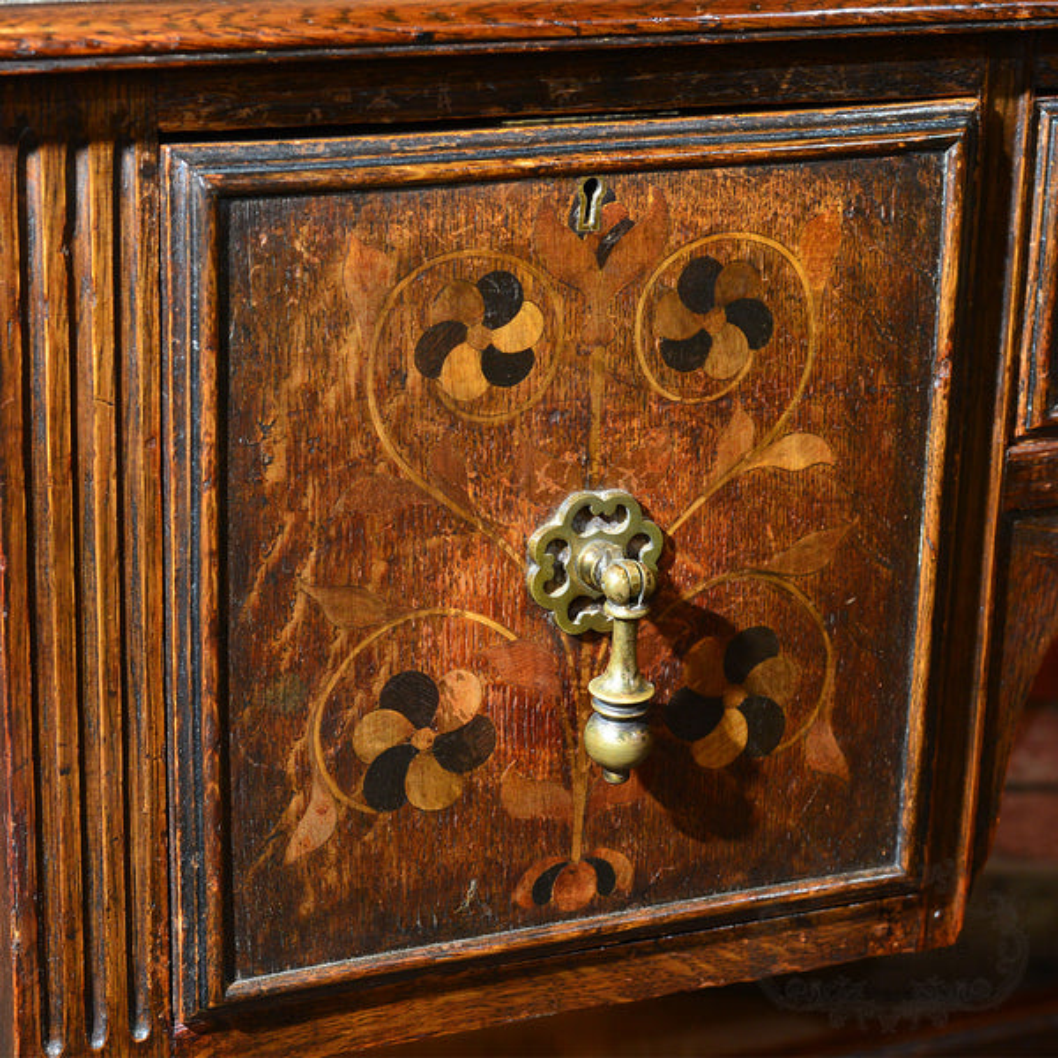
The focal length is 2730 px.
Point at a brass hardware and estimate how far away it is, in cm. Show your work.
Location: (603, 598)
Edge pixels: (586, 492), (625, 778)
Apparent size = √((625 - 586)² + (778 - 492)²) = 289 px
True size ≈ 8.6 cm
Depth = focal length · true size / apparent size = 2730 · 8.6 / 289 = 81.2 cm
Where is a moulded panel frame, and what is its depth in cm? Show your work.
Location: (205, 515)
Edge pixels: (381, 981), (621, 120)
Apparent size = √((621 - 381)² + (981 - 120)²) = 894 px
True size ≈ 25.9 cm
Depth = focal length · true size / apparent size = 2730 · 25.9 / 894 = 79.1 cm
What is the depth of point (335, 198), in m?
0.76
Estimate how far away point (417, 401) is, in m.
0.79
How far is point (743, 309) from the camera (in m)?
0.81
